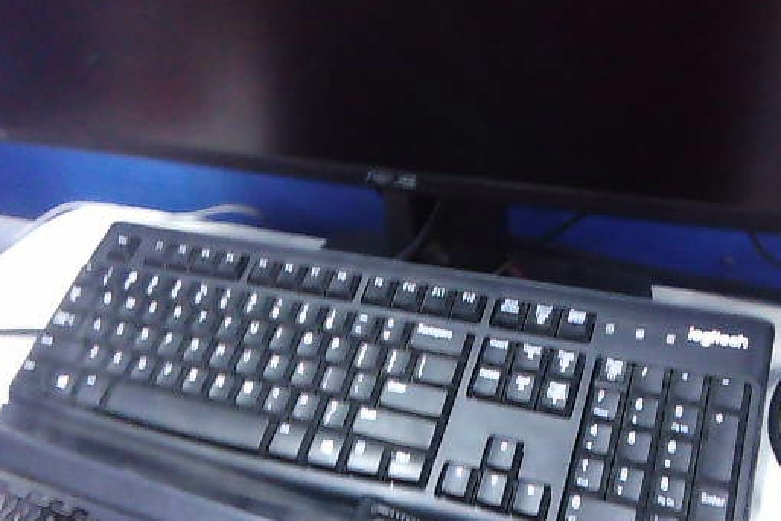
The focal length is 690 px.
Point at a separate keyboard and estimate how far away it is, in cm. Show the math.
Location: (411, 395)
Edges: (38, 337), (752, 461)
Apparent span = sqrt((752 - 38)^2 + (461 - 337)^2) = 725 px
Real span: about 44.0 cm
Depth = focal length * real span / apparent span = 690 * 44.0 / 725 = 41.9 cm
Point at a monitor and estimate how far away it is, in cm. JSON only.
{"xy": [455, 73], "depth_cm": 30.2}
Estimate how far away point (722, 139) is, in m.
0.280
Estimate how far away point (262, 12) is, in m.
0.316
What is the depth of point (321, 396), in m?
0.395
